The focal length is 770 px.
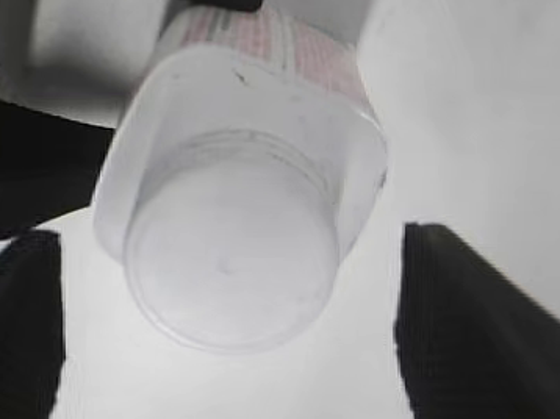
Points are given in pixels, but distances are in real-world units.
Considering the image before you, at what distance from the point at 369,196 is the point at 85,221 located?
0.150 meters

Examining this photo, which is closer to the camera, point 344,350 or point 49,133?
point 49,133

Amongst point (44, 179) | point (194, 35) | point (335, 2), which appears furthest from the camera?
point (335, 2)

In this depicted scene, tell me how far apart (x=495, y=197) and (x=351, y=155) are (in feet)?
0.441

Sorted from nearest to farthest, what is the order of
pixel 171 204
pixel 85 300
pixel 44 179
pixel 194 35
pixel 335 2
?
pixel 171 204 < pixel 194 35 < pixel 44 179 < pixel 335 2 < pixel 85 300

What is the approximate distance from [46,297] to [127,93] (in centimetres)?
15.4

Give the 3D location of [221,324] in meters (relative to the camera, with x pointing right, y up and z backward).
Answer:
(-0.012, -0.023, -0.155)

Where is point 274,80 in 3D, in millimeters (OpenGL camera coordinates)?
(-1, 28, -162)

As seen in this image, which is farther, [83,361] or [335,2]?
[83,361]

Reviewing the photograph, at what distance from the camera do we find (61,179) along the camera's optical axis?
0.687 ft

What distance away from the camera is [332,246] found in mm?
151

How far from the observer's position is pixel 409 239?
116mm

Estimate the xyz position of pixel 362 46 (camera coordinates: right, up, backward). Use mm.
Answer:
(28, 56, -260)

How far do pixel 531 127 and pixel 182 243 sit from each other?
0.551 feet

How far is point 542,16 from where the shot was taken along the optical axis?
10.01 inches

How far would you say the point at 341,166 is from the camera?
166 mm

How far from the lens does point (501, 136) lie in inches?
10.82

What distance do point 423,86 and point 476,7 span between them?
32 mm

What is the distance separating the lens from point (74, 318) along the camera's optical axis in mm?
315

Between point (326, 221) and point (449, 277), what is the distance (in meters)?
0.051

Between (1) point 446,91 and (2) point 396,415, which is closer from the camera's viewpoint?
(1) point 446,91

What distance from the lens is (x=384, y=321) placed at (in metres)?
0.313

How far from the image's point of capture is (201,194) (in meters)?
0.145
